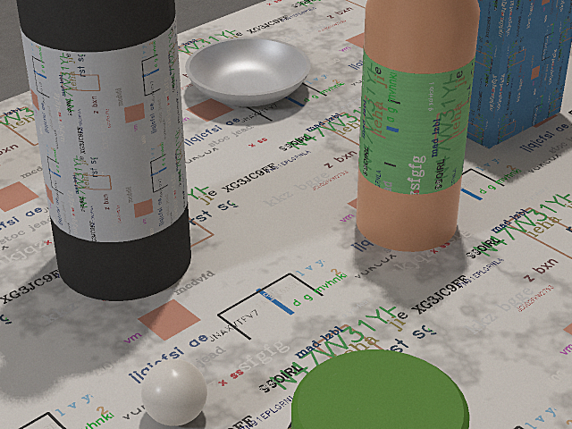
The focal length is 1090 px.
What's the 3D distance the bowl located at x=248, y=71 to the ball located at x=173, y=392?
approximately 35.7 cm
What depth does the camera see the ball located at x=173, y=392 at?
approximately 49.6 cm
Looking at this photo, is pixel x=504, y=14 or the bowl located at x=248, y=71 farther from where the picture was taken?
the bowl located at x=248, y=71
Using depth, how far is pixel x=504, y=14 from pixel x=198, y=82?
approximately 21.4 cm
Is pixel x=52, y=182 located more distant from the camera compared to pixel x=198, y=82? Return a boolean.
false
What's the camera's distance to pixel x=26, y=105?
approximately 76.7 cm
What's the range from the camera to pixel x=261, y=402?
approximately 52.8 cm
